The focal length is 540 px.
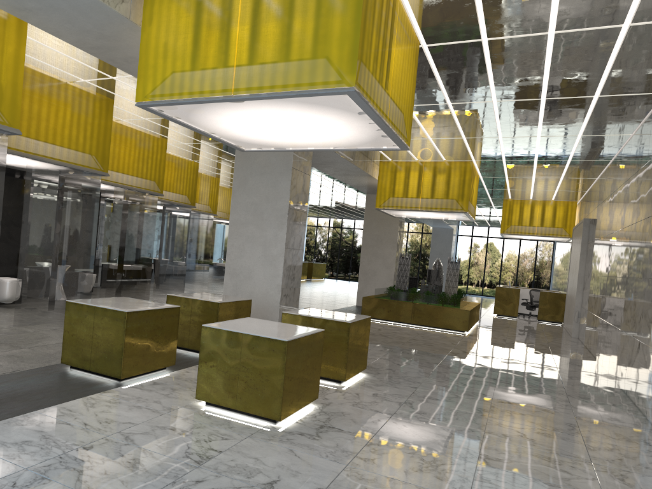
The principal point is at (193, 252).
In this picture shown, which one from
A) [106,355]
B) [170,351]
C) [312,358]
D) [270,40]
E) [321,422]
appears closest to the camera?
[270,40]

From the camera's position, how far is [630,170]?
13211 millimetres

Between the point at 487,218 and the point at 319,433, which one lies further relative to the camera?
the point at 487,218

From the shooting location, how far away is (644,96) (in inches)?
414

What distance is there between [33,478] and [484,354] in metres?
13.4

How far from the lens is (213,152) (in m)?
21.4

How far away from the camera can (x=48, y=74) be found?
493 inches

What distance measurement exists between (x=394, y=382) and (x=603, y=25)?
6.55 metres

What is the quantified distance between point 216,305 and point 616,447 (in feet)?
21.6

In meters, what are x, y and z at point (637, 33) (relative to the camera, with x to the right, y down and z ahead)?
(6.44, -3.18, 7.88)

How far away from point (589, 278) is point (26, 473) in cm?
2069

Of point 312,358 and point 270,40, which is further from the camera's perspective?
point 312,358

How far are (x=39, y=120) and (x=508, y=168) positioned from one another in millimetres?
16032

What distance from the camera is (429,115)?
43.4 ft

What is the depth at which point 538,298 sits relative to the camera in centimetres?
2787

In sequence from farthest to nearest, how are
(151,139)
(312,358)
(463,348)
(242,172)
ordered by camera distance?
1. (151,139)
2. (463,348)
3. (242,172)
4. (312,358)

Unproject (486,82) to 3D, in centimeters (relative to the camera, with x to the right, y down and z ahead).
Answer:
(567, -330, 1053)

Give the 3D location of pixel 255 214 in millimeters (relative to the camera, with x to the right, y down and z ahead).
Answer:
(1581, -969, 13900)

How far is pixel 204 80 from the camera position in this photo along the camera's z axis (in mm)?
7033

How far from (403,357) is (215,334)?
743cm

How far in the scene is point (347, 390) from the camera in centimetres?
932

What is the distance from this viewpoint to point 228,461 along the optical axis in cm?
579

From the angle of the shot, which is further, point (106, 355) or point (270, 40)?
point (106, 355)
